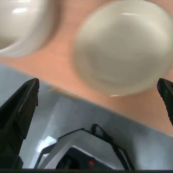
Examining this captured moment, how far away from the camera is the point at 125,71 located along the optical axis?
0.209m

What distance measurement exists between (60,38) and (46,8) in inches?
2.25

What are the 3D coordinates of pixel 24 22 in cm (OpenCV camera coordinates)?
(-11.9, -12.3, 30.4)

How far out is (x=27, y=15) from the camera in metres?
0.306

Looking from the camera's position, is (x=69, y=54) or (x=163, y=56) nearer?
(x=163, y=56)

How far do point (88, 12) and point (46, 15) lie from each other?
7.0 cm

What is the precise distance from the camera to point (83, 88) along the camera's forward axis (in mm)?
248

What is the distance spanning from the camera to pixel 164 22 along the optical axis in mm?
200

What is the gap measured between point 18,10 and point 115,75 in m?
0.240

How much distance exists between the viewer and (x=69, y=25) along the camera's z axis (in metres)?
0.277

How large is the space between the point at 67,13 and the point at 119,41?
4.66 inches

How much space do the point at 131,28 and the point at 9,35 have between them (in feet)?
0.726

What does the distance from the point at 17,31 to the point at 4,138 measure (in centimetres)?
28.1

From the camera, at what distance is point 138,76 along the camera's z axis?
19.6 cm

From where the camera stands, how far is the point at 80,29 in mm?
233

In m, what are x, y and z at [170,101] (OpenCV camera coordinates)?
(0.056, 0.010, 0.105)

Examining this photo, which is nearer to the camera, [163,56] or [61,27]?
[163,56]

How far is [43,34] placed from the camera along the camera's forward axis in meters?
0.250

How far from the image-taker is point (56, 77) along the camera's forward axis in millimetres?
271

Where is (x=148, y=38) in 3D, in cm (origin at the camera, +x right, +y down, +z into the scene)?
(8.3, -6.5, 21.0)
